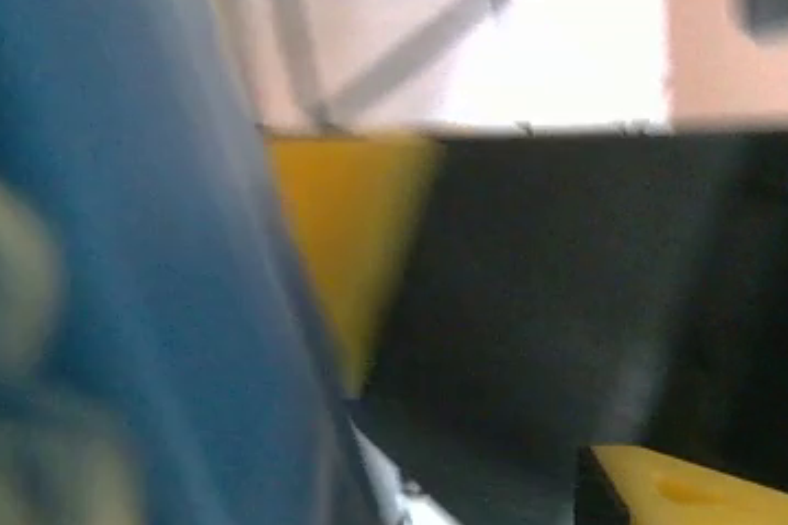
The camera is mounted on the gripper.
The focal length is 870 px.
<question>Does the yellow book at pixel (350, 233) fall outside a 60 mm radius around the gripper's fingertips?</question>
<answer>no</answer>
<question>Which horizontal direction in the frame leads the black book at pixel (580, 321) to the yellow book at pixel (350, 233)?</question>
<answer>left</answer>
